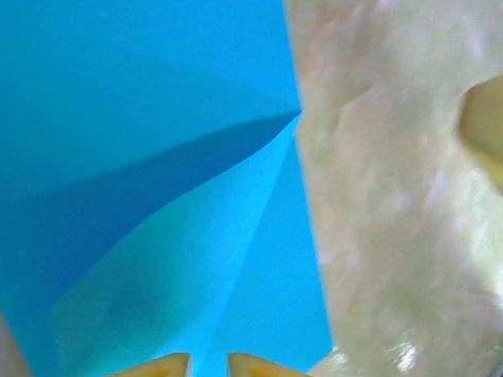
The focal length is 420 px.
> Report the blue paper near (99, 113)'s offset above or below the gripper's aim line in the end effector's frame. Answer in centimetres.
up 4.6 cm
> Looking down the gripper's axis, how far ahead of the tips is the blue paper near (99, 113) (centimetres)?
2.8 cm
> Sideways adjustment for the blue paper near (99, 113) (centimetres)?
left 2.6 cm
